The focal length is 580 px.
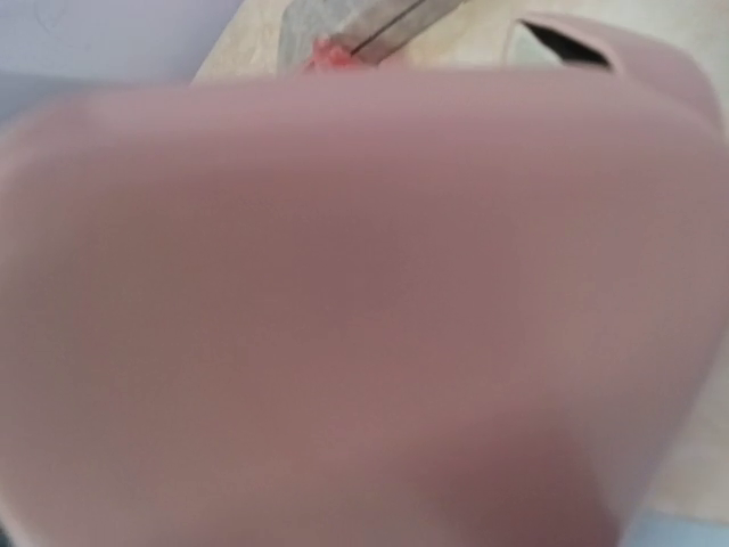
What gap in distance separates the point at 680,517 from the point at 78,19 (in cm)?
60.1

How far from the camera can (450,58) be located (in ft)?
0.875

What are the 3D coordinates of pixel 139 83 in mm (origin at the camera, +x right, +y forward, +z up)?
(-232, 576, 201)

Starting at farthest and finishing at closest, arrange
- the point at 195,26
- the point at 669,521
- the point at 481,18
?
the point at 195,26 > the point at 481,18 > the point at 669,521

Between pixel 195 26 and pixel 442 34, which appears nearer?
pixel 442 34

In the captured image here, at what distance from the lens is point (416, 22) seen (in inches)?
11.06

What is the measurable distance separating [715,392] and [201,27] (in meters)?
0.558

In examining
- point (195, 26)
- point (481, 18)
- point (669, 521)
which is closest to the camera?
point (669, 521)

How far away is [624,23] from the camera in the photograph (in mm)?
198

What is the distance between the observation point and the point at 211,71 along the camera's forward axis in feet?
1.681

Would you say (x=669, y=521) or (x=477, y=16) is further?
(x=477, y=16)

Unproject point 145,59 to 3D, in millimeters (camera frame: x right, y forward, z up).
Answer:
(-220, 558, 221)

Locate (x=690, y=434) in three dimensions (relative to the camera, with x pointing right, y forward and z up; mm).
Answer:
(94, 148, -45)

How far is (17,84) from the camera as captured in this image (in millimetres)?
533

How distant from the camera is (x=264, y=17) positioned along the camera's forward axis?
1.480ft

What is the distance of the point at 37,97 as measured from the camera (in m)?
0.551

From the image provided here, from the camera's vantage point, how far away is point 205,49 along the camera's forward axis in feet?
1.865

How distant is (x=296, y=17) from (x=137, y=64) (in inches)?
12.24

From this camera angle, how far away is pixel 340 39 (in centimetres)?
29.1

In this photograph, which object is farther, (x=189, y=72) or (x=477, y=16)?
(x=189, y=72)

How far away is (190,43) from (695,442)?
22.37 inches

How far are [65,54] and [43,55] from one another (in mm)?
22

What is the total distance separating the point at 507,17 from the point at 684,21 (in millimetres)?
86
